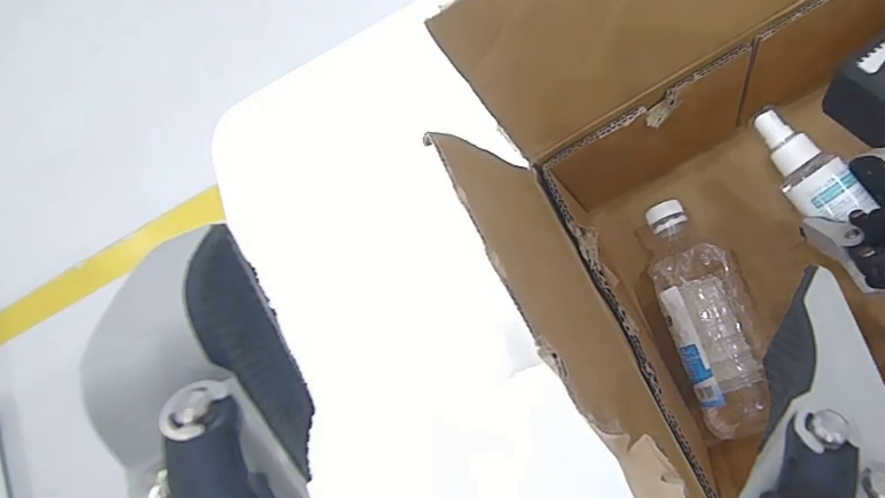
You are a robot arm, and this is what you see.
**What gripper opening do I need for the bottle @ (698, 283)?
A. 6.6 centimetres
B. 9.9 centimetres**
A. 6.6 centimetres

**Depth estimate for the bottle @ (698, 283), please.
A. 197.2 centimetres
B. 90.7 centimetres
C. 19.2 centimetres
D. 41.8 centimetres**
D. 41.8 centimetres

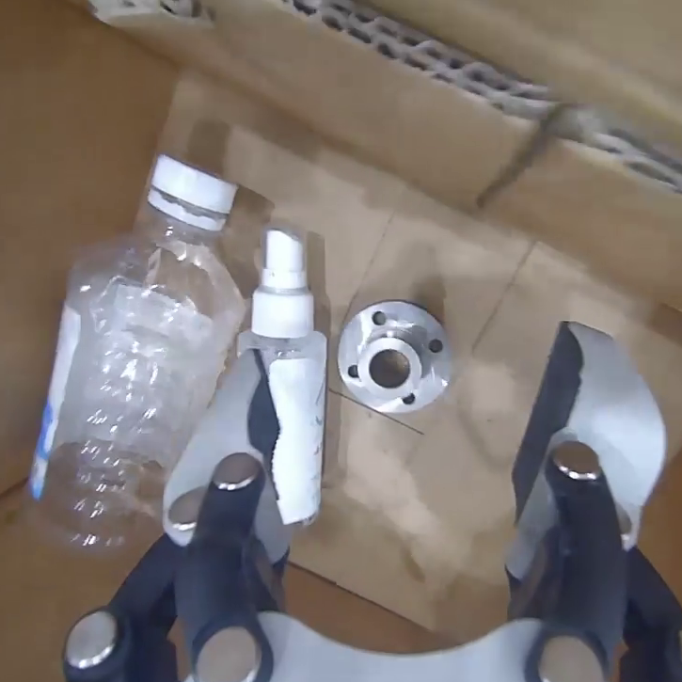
**What gripper opening do I need for the round metal flange @ (395, 355)?
A. 34.5 centimetres
B. 5.3 centimetres
C. 18.4 centimetres
D. 9.8 centimetres**
B. 5.3 centimetres

**Depth estimate for the small white spray bottle, please.
A. 19.4 centimetres
B. 9.8 centimetres**
A. 19.4 centimetres

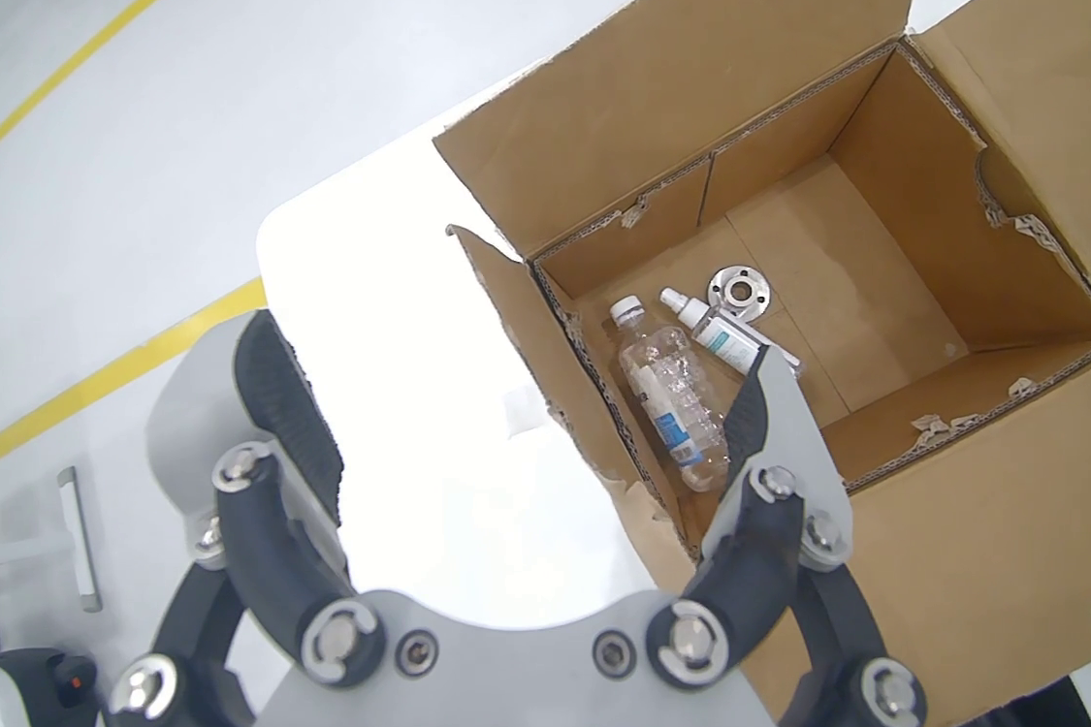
**Depth estimate for the round metal flange @ (737, 289), please.
A. 44.9 centimetres
B. 96.6 centimetres**
A. 44.9 centimetres

